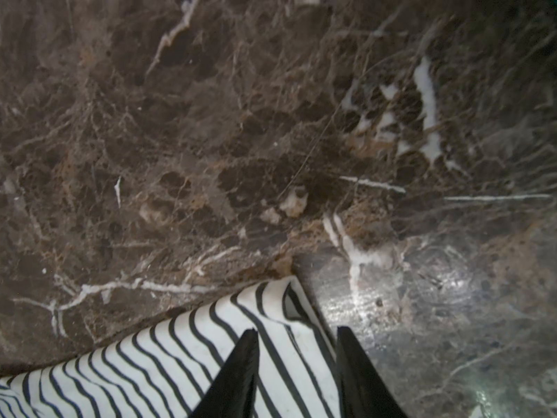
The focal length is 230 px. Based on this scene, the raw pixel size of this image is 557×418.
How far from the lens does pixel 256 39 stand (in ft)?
0.350

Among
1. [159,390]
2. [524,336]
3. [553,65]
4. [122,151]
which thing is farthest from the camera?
[159,390]

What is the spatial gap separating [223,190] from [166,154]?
37 millimetres

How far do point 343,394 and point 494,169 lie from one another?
0.338ft

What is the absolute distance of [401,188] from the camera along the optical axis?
0.341 feet

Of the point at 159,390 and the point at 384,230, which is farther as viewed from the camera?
the point at 159,390

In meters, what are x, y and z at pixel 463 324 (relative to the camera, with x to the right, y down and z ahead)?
(0.093, 0.055, 0.111)

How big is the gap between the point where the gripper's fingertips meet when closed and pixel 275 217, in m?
0.056

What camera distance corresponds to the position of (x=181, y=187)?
138 millimetres

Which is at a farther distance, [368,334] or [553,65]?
[368,334]

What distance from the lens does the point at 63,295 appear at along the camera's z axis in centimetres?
19.4

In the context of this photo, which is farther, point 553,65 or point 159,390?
point 159,390

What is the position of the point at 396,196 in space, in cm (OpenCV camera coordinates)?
(5.5, -0.5, 10.5)

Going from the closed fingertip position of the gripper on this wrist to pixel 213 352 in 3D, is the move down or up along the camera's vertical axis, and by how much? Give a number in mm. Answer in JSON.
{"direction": "down", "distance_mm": 38}

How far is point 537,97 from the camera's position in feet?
0.267

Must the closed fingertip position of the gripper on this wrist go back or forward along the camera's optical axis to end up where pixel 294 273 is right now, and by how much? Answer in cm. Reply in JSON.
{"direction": "forward", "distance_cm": 3.7}

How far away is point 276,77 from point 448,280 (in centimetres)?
12.2

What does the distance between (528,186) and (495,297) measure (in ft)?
0.165

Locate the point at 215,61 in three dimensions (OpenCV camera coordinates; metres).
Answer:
(-0.030, -0.066, 0.115)

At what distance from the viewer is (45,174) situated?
0.166 meters

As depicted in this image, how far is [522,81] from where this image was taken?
0.082 m

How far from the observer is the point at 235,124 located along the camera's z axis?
0.392ft

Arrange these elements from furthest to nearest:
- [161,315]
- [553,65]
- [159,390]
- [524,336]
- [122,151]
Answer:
[159,390], [161,315], [122,151], [524,336], [553,65]

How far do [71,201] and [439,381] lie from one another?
246 millimetres

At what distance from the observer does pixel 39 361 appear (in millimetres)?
228

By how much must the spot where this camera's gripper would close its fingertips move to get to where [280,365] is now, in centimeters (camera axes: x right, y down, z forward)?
(-0.5, 4.3, 5.5)

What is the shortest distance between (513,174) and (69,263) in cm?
26.9
